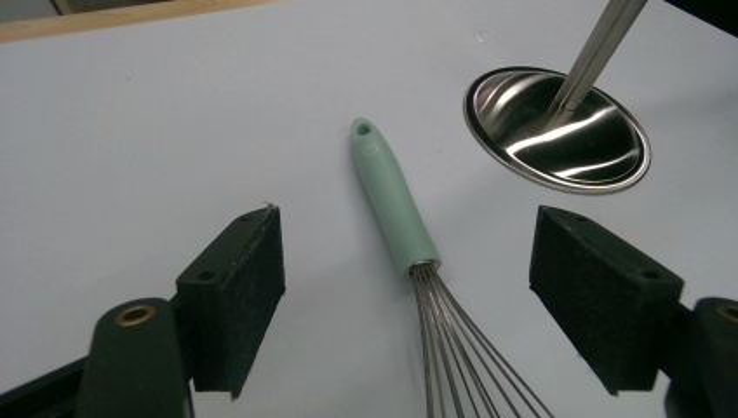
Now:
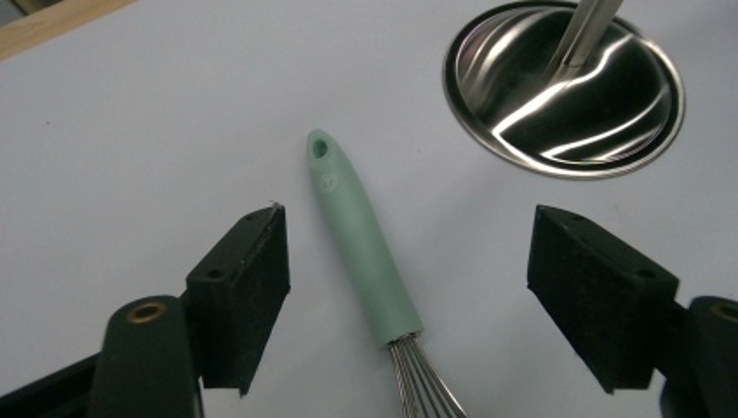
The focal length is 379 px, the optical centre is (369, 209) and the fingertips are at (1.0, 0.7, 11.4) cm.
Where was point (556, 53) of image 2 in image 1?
[555, 99]
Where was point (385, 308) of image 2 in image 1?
[407, 232]
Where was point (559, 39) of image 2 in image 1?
[557, 90]
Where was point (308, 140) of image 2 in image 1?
[353, 125]
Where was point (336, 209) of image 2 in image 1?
[375, 169]
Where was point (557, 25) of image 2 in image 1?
[554, 84]
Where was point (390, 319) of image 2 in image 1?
[412, 243]
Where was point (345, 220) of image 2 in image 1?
[381, 176]
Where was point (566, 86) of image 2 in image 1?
[564, 124]
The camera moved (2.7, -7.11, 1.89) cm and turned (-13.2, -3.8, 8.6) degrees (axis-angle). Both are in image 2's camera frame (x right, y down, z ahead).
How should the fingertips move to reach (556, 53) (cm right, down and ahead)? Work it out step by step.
Same point in image 1: (555, 99)
Lens distortion: small
Corrected for the turn = (555, 99) rotated by (13.2, 3.8, -8.6) degrees = (582, -45)
Shift in y = -45 - 53 = -98 px
Pixels from centre = -45 - 209 = -254 px
Depth = (focal length * move down - pixels from centre * move ahead) / shift = (379 * (-7.11) - (-254) * 1.89) / (-98) = (-2694.69 - (-480.06)) / (-98) = -2214.63 / (-98) = 22.6 cm
Right of the camera = (x - centre x) * depth / focal length = (556 - 369) * 22.6 / 379 = 11.2 cm
Down from the camera = (y - centre y) * depth / focal length = (53 - 209) * 22.6 / 379 = -9.3 cm
Offset = (right, down, depth) - fingertips = (11.2, -9.3, 22.6) - (1.0, 0.7, 11.4) = (10.2, -10.0, 11.2) cm
Between the fingers? no
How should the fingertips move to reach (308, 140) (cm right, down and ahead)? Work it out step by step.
Same point in image 1: (353, 125)
Lens distortion: small
Corrected for the turn = (353, 125) rotated by (13.2, 3.8, -8.6) degrees = (358, 29)
Shift in y = 29 - 140 = -111 px
Pixels from centre = 29 - 209 = -180 px
Depth = (focal length * move down - pixels from centre * move ahead) / shift = (379 * (-7.11) - (-180) * 1.89) / (-111) = (-2694.69 - (-340.2)) / (-111) = -2354.49 / (-111) = 21.2 cm
Right of the camera = (x - centre x) * depth / focal length = (308 - 369) * 21.2 / 379 = -3.4 cm
Down from the camera = (y - centre y) * depth / focal length = (140 - 209) * 21.2 / 379 = -3.9 cm
Offset = (right, down, depth) - fingertips = (-3.4, -3.9, 21.2) - (1.0, 0.7, 11.4) = (-4.4, -4.6, 9.8) cm
Between the fingers? no
